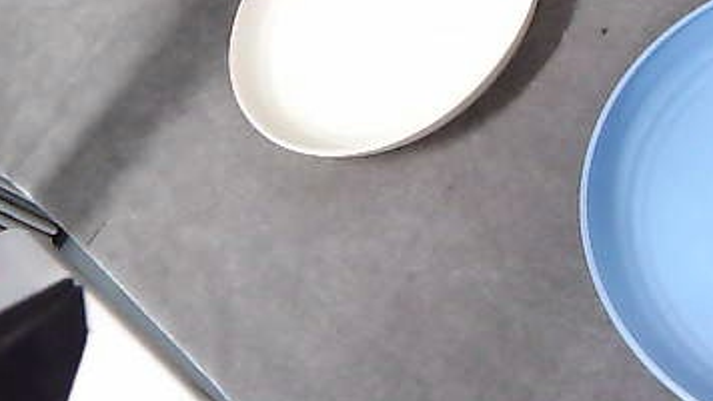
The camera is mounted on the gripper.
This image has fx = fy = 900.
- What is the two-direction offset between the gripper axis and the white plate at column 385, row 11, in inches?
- left: 0.7 in and down: 3.0 in
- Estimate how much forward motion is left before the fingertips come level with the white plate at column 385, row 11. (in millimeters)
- 402 mm
